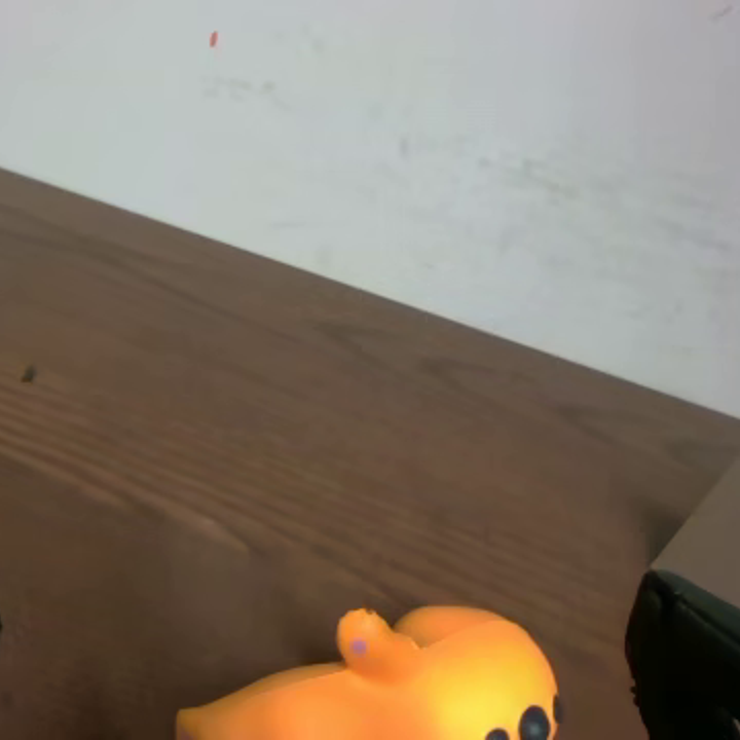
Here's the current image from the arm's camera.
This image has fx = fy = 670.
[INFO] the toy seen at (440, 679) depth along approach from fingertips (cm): 7.5
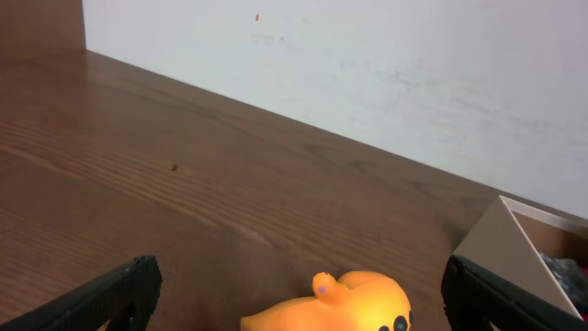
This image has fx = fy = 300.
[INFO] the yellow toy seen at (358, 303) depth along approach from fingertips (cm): 7.5
